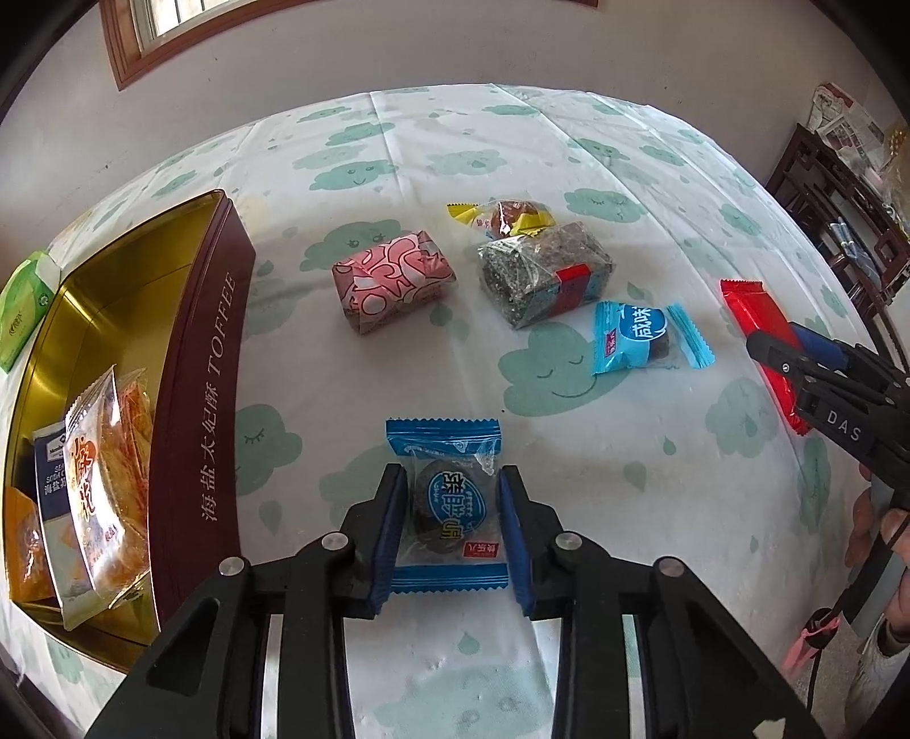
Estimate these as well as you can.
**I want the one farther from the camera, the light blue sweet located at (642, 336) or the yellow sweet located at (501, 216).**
The yellow sweet.

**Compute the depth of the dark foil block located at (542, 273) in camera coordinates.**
~14.2 cm.

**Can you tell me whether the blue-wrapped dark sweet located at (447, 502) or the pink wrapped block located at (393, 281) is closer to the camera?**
The blue-wrapped dark sweet.

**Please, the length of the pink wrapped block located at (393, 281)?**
~5.0 cm.

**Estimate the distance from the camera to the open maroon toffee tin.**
~11.9 cm.

